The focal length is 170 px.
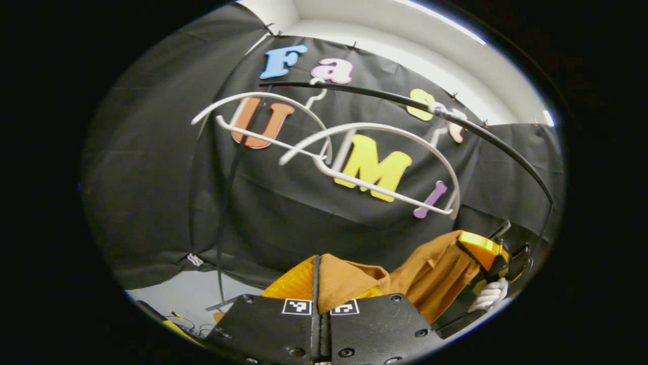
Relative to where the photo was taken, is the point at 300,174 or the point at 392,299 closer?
the point at 392,299

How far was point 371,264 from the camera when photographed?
2.804 feet

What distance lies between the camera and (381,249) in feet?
2.74

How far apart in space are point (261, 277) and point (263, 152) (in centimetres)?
94.4

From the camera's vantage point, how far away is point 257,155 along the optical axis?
71.7cm

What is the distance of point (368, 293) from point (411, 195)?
80.3 cm

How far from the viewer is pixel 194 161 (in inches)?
27.48

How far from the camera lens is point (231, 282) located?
0.87 m

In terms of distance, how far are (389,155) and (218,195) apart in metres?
0.97

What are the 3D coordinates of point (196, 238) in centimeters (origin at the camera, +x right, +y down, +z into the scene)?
(-92.0, 41.9, 81.4)

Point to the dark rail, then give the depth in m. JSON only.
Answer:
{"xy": [406, 102], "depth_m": 0.207}

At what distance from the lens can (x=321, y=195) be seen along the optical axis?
2.468ft

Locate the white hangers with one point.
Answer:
(324, 151)

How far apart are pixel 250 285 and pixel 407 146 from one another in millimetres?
1490

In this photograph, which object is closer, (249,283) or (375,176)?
(375,176)

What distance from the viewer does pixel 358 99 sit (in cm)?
70.0

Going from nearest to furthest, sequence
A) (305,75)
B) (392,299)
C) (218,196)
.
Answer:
(392,299) < (305,75) < (218,196)

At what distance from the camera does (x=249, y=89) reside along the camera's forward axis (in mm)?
659

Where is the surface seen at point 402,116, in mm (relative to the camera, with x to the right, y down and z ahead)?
(387, -400, 708)

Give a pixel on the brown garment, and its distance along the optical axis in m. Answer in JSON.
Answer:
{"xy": [349, 281], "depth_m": 0.086}
